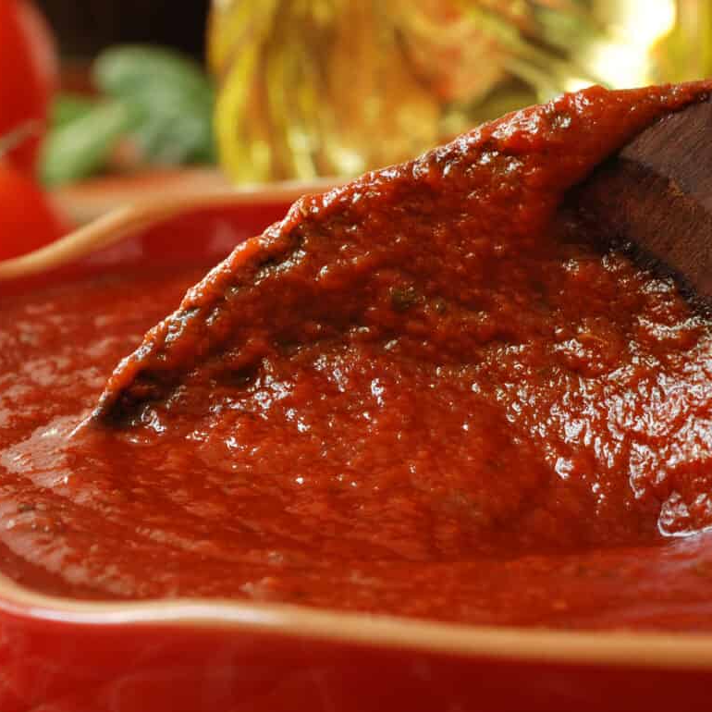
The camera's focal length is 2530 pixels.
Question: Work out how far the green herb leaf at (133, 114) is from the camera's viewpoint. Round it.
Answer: 26 in.

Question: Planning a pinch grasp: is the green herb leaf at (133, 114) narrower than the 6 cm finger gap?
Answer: Yes.

